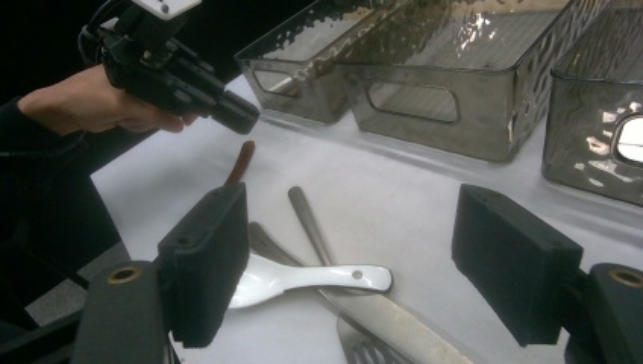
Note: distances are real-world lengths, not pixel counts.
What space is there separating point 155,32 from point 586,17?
0.334 m

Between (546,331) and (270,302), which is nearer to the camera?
(546,331)

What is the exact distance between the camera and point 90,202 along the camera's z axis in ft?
3.907

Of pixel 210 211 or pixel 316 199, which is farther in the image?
pixel 316 199

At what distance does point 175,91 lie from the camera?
290 millimetres

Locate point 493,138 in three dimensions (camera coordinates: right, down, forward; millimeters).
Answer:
(120, -30, 228)

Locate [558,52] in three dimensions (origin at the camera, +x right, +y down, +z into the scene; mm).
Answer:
(168, -92, 232)

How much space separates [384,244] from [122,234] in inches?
11.31

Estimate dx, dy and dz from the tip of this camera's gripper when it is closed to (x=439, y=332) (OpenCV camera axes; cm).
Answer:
(5.4, 7.4, 6.3)

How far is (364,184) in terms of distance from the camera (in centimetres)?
27.9

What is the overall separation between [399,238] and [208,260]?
176 millimetres

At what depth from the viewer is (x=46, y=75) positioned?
0.955 m

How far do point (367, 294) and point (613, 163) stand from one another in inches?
5.96

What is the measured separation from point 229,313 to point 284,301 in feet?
0.139

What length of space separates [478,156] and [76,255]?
59.18 inches

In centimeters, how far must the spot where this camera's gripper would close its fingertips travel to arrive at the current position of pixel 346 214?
15.0

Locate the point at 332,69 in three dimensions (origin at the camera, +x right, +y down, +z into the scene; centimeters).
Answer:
(1.2, -11.5, 33.5)

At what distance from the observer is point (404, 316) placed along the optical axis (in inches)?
7.02

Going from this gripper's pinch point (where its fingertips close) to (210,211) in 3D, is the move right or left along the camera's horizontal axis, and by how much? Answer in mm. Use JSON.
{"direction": "left", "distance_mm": 36}

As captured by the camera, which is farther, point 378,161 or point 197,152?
point 197,152

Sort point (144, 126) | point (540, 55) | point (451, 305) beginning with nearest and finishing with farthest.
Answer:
point (451, 305)
point (540, 55)
point (144, 126)

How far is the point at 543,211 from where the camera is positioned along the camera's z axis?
204 mm

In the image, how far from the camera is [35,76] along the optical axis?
37.18 inches

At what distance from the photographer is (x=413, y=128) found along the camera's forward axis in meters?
0.278

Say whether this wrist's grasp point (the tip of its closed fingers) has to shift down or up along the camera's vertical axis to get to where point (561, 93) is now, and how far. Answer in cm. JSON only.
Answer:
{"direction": "up", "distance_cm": 5.3}

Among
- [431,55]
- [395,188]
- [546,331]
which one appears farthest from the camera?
[431,55]

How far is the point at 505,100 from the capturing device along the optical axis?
20.6cm
